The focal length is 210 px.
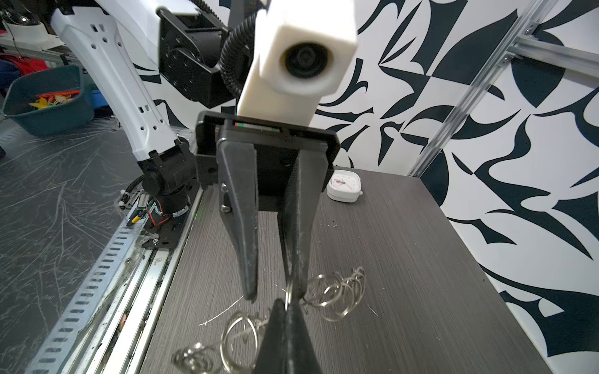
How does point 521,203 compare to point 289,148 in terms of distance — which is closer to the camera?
point 289,148

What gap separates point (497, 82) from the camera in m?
0.578

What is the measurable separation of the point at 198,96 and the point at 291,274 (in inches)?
7.83

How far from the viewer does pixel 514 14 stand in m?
0.516

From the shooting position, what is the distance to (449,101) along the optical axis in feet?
2.137

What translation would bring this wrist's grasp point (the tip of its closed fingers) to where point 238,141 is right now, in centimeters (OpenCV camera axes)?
(-2.9, -7.9, 4.0)

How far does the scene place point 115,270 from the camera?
1.185 ft

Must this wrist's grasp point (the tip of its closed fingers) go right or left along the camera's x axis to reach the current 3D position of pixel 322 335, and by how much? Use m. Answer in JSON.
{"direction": "right", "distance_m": 0.062}

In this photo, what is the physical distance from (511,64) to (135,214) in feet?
3.204

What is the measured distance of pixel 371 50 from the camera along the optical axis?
22.25 inches

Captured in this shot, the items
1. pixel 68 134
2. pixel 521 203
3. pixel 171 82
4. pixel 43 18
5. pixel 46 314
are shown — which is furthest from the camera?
pixel 68 134

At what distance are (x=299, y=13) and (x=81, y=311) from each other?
456 millimetres

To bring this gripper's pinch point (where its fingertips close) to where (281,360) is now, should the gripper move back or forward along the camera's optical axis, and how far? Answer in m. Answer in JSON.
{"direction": "back", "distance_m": 0.030}

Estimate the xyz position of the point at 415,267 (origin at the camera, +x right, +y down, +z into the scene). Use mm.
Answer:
(302, 171, 489)

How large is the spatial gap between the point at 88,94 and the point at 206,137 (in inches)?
26.99

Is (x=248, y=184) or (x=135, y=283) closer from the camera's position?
(x=248, y=184)

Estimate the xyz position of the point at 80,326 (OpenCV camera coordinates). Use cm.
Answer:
(-29.5, 18.6, 30.2)

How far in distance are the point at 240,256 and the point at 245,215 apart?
0.066ft

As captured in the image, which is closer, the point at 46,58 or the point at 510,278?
the point at 510,278

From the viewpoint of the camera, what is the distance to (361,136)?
0.728 metres

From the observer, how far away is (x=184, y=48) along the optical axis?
219 millimetres

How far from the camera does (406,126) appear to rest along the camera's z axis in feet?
2.307

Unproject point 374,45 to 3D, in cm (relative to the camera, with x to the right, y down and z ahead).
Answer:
(23.6, -35.8, 55.9)

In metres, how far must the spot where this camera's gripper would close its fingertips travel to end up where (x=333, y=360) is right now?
0.324

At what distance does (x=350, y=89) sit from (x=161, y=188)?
0.564m

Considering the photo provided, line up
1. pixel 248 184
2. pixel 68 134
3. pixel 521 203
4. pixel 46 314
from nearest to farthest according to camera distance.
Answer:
1. pixel 248 184
2. pixel 46 314
3. pixel 521 203
4. pixel 68 134

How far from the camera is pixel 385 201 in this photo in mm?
633
